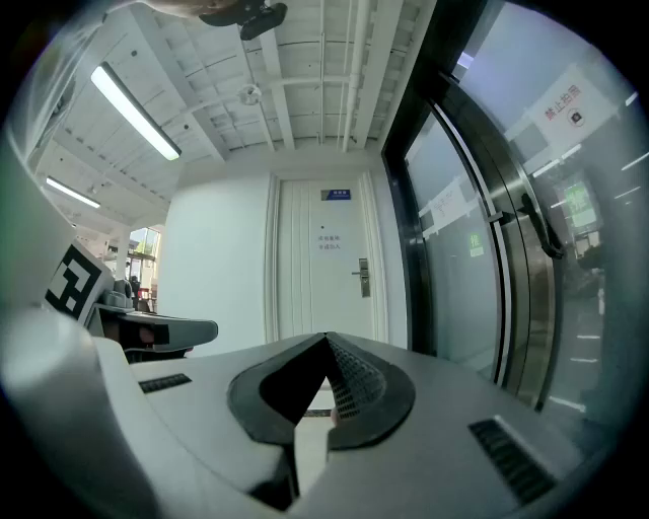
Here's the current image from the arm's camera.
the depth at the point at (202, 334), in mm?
About 135 millimetres.

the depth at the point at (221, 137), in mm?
About 1301 millimetres.

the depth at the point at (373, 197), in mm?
About 1372 millimetres.

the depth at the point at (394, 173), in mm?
About 1368 millimetres.

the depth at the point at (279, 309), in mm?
About 1237 millimetres.

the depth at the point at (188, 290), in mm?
About 1192 millimetres.

